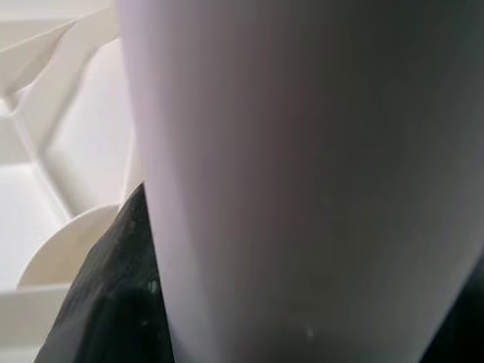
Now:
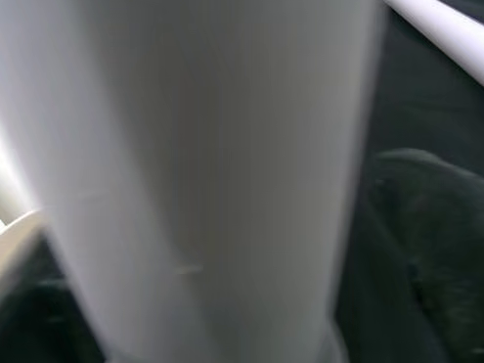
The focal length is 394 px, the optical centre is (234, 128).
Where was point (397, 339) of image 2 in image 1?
out of view
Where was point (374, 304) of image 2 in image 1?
out of view
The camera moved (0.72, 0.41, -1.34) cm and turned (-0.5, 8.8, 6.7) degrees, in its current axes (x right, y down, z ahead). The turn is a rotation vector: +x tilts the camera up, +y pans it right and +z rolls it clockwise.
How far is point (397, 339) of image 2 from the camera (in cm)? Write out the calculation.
Same point in image 1: out of view, so can't triangulate
Estimated depth ≈ 6.1 cm
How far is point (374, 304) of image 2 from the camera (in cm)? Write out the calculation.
Same point in image 1: out of view, so can't triangulate
Estimated depth ≈ 6.1 cm
